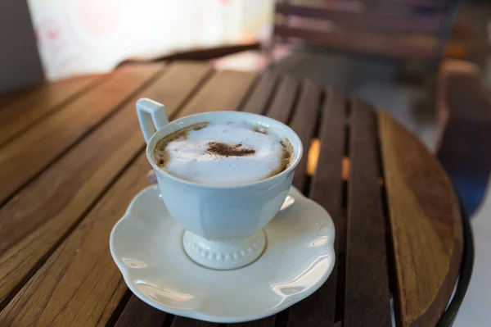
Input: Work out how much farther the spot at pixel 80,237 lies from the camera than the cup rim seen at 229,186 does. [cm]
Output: approx. 7.4 cm
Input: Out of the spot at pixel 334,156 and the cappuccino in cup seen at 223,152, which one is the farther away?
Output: the spot at pixel 334,156
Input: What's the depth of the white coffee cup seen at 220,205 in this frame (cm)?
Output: approx. 36.1 cm
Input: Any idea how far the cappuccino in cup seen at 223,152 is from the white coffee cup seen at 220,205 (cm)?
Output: approx. 4.0 cm
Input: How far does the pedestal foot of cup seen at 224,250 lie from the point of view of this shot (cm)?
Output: approx. 39.7 cm
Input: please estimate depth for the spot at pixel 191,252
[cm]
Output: approx. 40.4 cm
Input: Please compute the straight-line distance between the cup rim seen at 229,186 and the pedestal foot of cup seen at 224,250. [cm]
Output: approx. 6.1 cm
